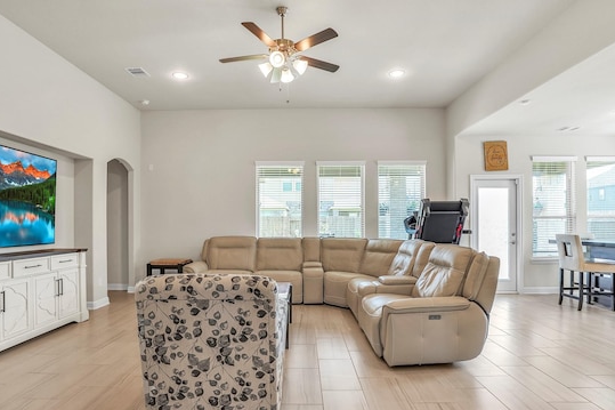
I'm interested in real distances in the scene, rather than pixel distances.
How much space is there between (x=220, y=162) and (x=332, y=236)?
238cm

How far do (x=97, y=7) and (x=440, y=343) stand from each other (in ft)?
13.9

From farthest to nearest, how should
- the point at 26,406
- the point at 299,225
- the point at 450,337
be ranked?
the point at 299,225
the point at 450,337
the point at 26,406

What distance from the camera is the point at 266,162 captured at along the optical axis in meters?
6.59

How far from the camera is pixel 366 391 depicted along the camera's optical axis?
9.15 feet

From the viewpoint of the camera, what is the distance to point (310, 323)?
4.59 meters

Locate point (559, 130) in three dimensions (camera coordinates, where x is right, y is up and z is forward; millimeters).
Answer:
(4120, 1216, 6224)

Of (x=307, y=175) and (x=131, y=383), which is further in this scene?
(x=307, y=175)

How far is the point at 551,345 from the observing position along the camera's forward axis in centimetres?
386

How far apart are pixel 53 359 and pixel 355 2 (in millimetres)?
4219

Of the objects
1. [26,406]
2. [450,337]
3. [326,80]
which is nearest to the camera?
[26,406]

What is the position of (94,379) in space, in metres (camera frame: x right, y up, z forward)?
(-1.69, -1.38, 2.94)

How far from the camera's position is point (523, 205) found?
256 inches

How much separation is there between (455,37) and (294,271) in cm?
387

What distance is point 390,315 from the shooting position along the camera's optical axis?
10.5 feet

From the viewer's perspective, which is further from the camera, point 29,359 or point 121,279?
point 121,279

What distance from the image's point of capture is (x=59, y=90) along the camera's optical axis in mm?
4343

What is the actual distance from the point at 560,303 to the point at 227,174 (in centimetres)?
561

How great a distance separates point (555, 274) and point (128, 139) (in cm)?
755

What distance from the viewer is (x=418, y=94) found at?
5.92m

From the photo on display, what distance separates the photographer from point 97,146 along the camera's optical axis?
519cm

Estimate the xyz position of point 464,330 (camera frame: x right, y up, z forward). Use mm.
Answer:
(1327, -1059, 3221)

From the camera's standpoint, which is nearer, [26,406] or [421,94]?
[26,406]
